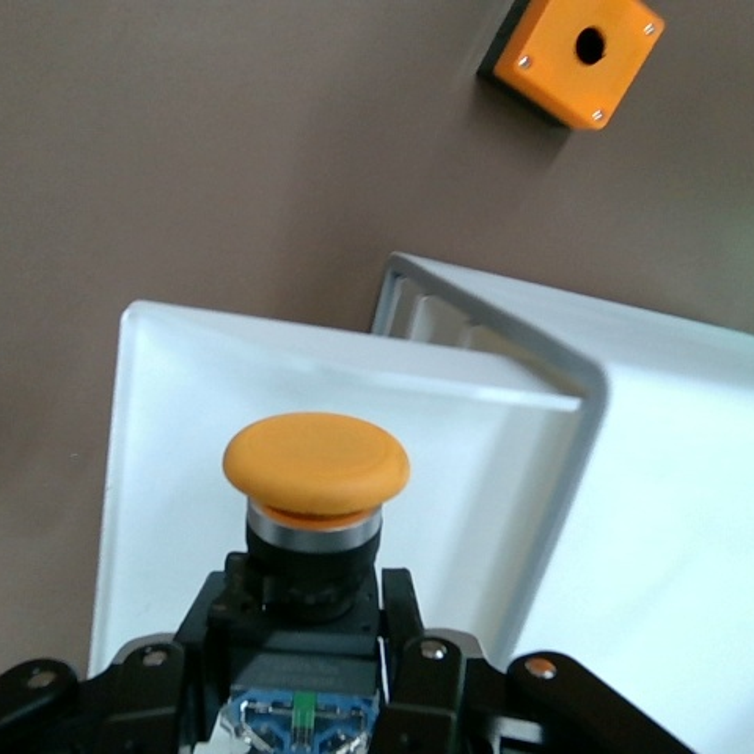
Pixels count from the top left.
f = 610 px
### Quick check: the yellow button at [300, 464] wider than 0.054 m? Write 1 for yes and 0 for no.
0

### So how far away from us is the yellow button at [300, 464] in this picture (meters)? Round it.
0.12 m

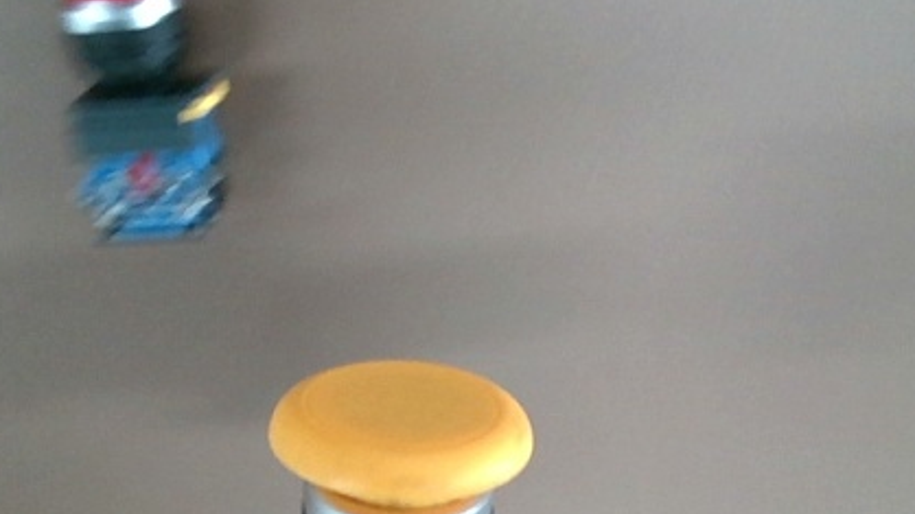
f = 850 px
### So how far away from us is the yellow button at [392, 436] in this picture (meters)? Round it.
0.12 m

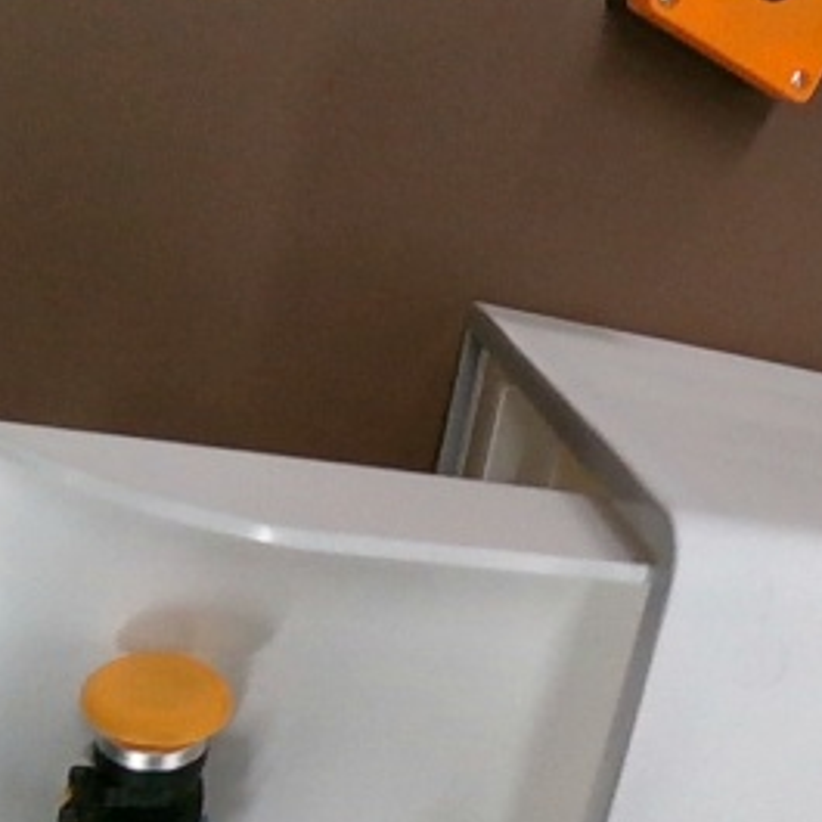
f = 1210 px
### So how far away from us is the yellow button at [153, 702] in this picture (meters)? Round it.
0.32 m

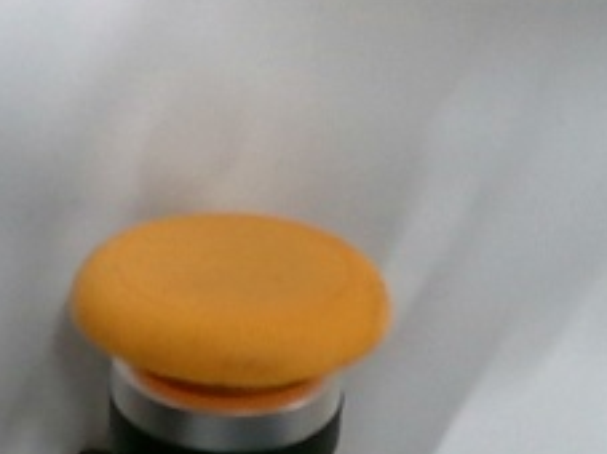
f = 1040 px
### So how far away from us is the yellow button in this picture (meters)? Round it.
0.12 m

